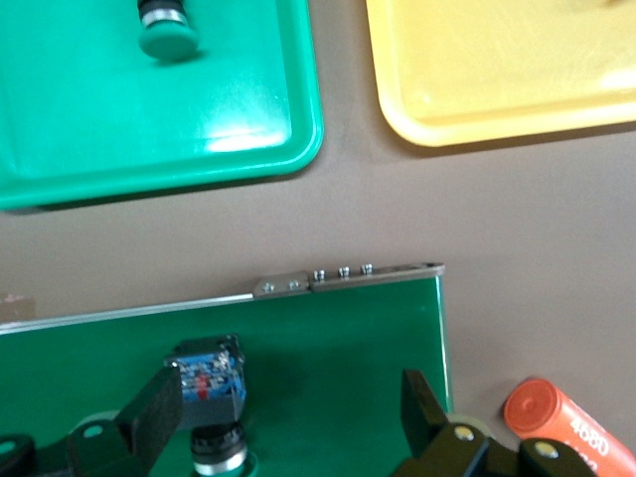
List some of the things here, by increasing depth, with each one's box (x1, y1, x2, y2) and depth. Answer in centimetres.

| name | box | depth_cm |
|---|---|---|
| green plastic tray | [0, 276, 452, 477] | 22.8 |
| green plastic tray | [0, 0, 323, 209] | 27.6 |
| orange cylindrical battery | [504, 379, 636, 477] | 28.0 |
| yellow plastic tray | [367, 0, 636, 146] | 28.2 |

